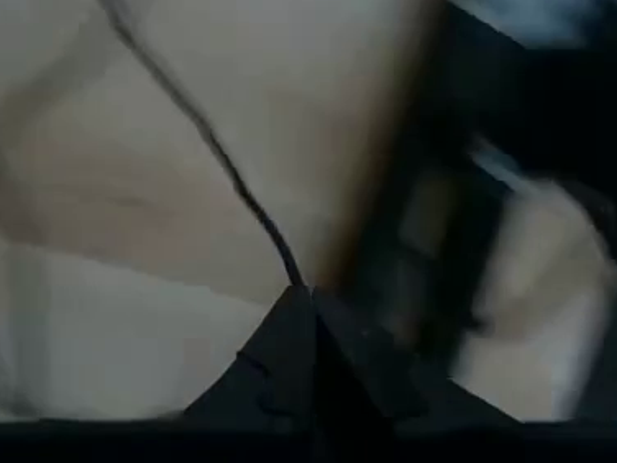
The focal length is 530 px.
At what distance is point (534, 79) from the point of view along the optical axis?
0.628 feet

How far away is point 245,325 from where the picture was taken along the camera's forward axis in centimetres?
21.5

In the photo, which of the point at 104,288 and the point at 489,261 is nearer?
the point at 104,288

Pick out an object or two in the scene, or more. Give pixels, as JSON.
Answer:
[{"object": "cord", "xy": [284, 250]}]

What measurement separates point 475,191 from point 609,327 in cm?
15.1

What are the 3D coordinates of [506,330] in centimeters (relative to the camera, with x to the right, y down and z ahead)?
(9.5, 4.8, 26.5)

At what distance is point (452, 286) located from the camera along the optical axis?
0.771ft

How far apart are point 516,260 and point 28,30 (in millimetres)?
227

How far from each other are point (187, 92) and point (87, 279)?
0.076 meters

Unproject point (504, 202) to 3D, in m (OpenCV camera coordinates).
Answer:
(0.084, -0.013, 0.236)

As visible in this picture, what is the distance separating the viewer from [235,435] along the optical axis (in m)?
0.035

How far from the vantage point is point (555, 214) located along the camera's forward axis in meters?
0.272

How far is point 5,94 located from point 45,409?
11.0cm

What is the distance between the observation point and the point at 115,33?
17.6 centimetres

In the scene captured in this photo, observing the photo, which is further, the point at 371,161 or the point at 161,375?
the point at 371,161

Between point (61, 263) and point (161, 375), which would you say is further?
point (161, 375)

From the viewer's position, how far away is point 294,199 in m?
0.217

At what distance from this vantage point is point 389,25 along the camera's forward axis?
0.224 m
